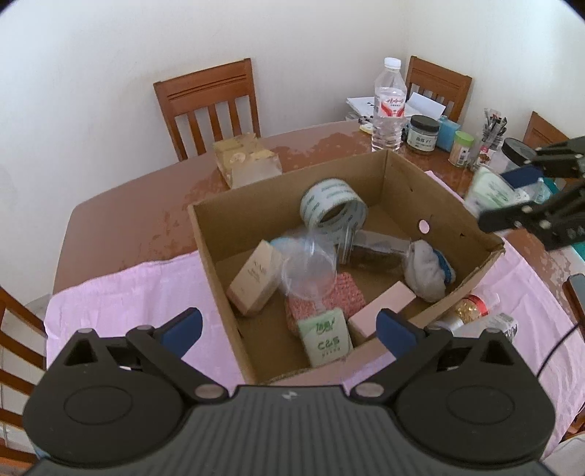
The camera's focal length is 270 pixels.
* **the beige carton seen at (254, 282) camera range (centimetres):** 30
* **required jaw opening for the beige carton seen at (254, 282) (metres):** 0.05
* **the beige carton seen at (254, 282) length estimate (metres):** 0.08
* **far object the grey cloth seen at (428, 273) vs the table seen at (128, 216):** table
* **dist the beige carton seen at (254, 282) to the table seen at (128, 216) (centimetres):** 33
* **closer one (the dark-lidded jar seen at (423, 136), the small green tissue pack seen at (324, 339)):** small green tissue pack
